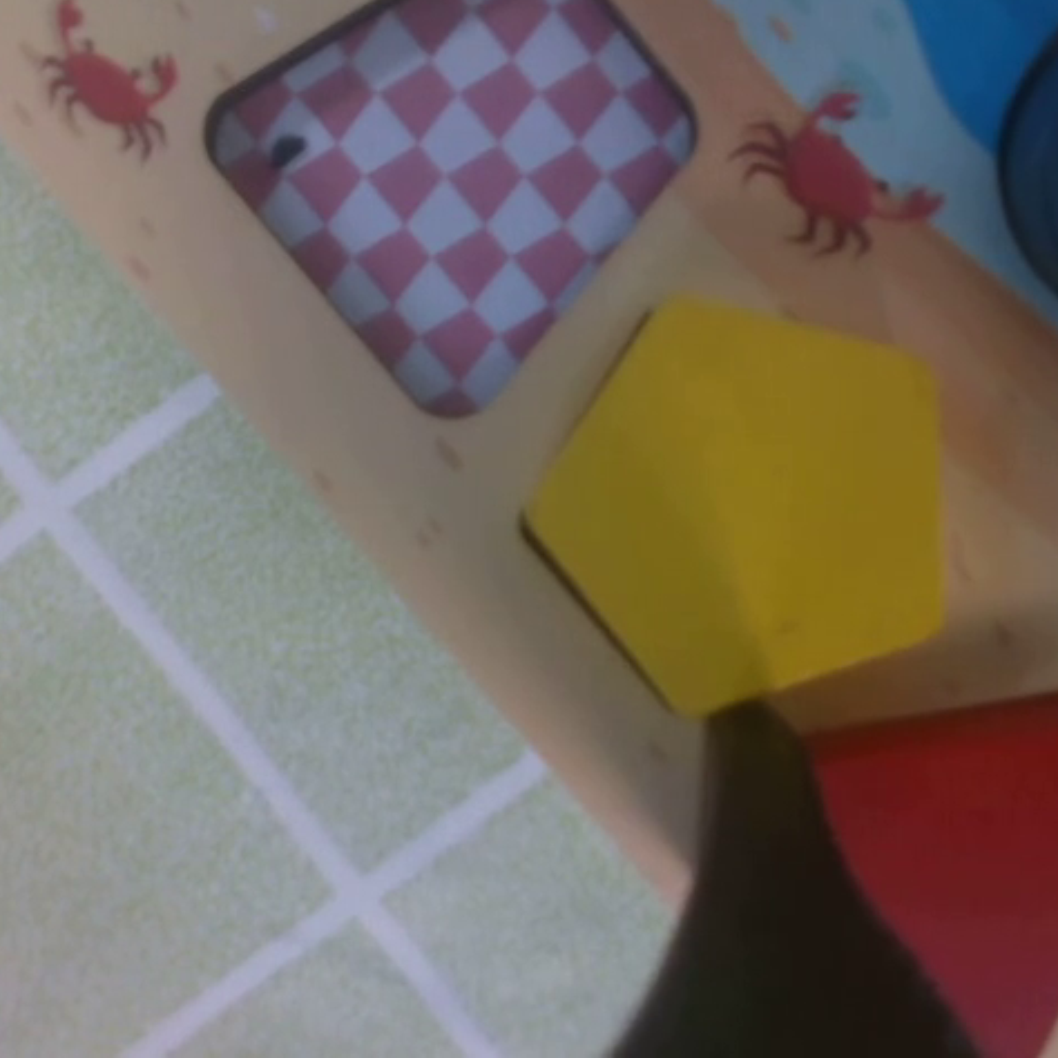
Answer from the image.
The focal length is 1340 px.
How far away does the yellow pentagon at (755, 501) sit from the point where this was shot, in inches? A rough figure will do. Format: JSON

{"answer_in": 5}

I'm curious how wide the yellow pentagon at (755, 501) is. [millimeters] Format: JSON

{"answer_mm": 37}

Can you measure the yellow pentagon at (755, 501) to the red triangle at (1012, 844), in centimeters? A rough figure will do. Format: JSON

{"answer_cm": 4}

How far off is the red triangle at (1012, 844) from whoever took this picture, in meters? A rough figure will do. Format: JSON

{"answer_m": 0.12}

